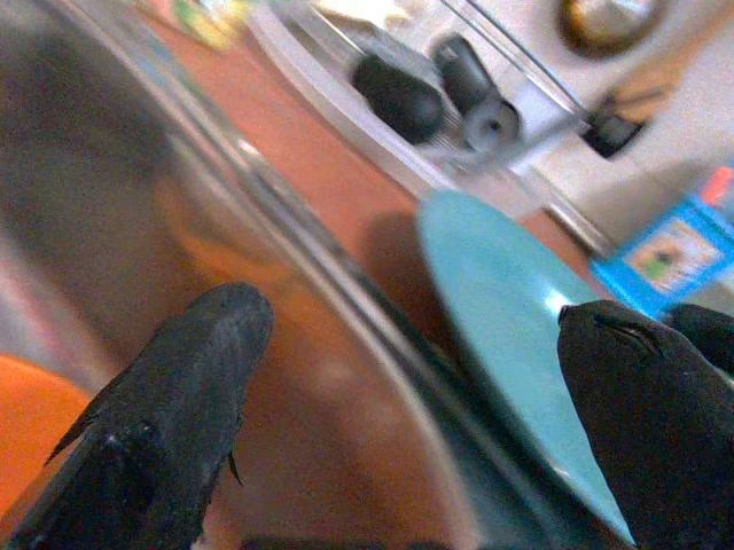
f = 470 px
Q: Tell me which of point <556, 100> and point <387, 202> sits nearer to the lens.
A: point <387, 202>
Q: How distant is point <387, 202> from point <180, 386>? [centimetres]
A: 25.1 centimetres
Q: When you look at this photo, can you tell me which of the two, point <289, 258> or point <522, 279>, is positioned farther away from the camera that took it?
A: point <522, 279>
